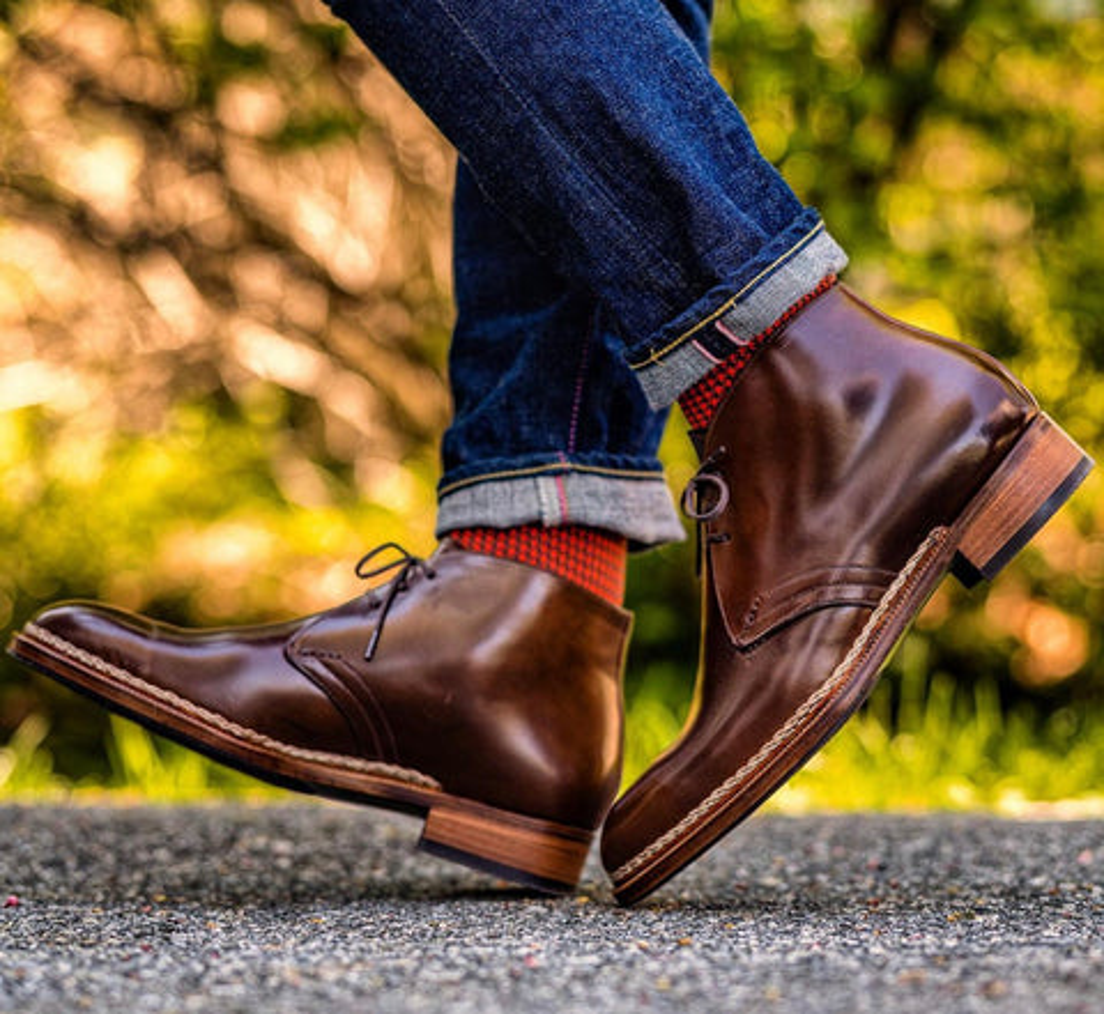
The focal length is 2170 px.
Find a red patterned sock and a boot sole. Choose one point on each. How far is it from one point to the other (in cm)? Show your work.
Red patterned sock: pixel (557, 552), depth ≈ 108.1 cm
Boot sole: pixel (877, 640), depth ≈ 97.3 cm
Offset across the image ≈ 14.8 cm
Depth offset = 108.1 - 97.3 = 10.8 cm
Straight-line distance = √(offset across the image² + depth offset²) = √(14.8² + 10.8²) = 18.3 cm
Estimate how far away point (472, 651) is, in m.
1.064
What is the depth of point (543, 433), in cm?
107.2
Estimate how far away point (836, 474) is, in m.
0.991
